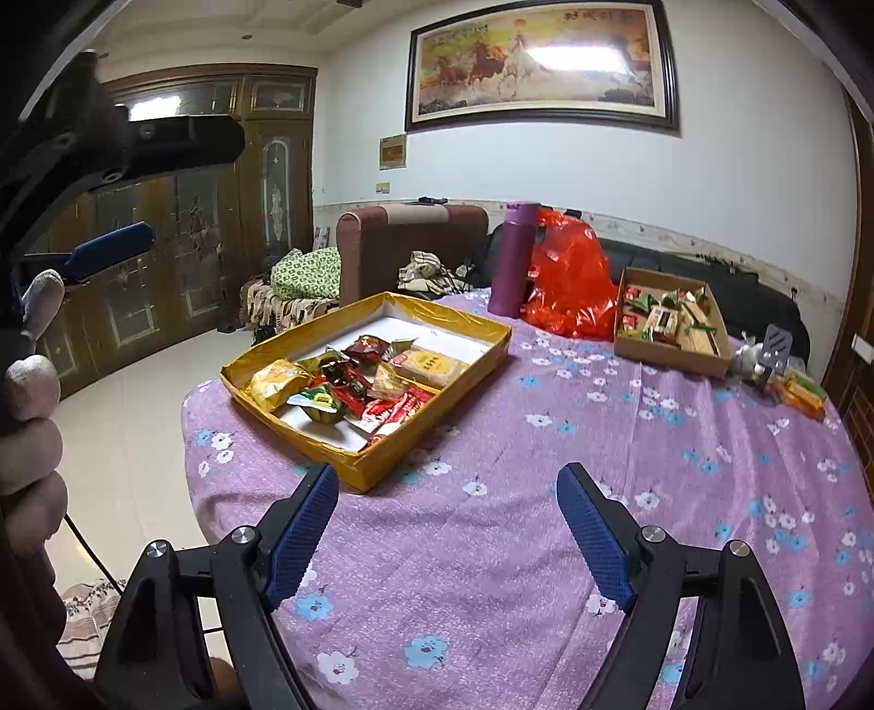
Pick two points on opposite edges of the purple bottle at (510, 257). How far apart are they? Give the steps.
Physical span ~ 5.9 cm
Edge pixels: (497, 255), (530, 261)
Span in pixels = sqrt((530 - 497)**2 + (261 - 255)**2) = 34 px
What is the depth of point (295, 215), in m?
2.881
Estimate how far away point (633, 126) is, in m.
1.207
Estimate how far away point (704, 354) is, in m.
0.389
